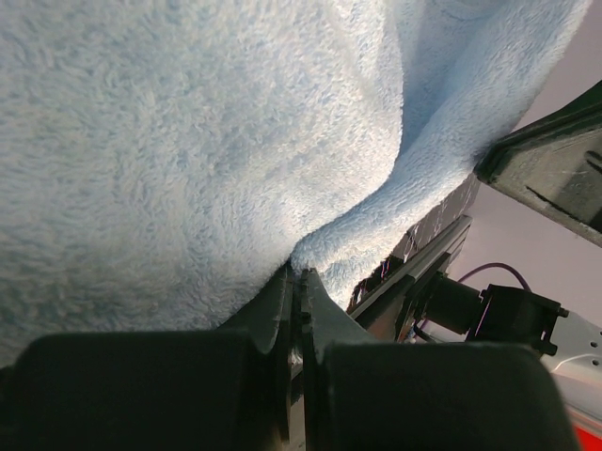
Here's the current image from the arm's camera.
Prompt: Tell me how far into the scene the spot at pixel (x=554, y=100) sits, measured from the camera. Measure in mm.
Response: Around 611 millimetres.

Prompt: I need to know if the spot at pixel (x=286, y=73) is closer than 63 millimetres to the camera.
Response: No.

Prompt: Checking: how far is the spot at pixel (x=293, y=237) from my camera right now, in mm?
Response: Around 129 millimetres.

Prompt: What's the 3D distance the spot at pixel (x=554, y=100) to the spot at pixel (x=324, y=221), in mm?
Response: Around 664 millimetres.

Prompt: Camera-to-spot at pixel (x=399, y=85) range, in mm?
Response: Around 135 millimetres.

